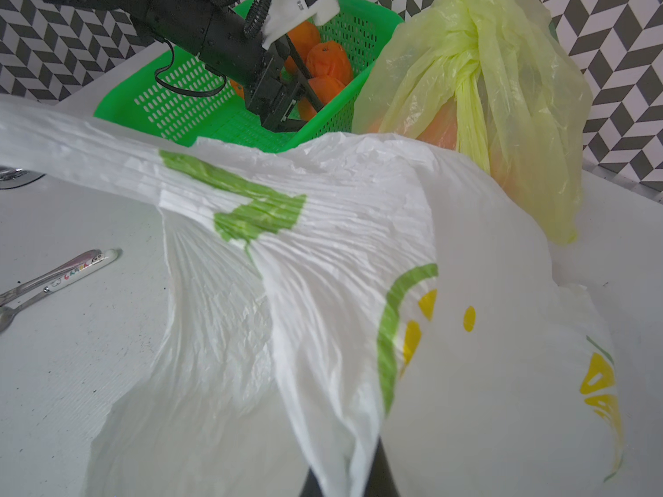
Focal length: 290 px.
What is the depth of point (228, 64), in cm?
31.7
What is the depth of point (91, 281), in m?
0.370
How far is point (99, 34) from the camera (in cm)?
58.0
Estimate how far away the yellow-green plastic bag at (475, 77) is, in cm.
26.5
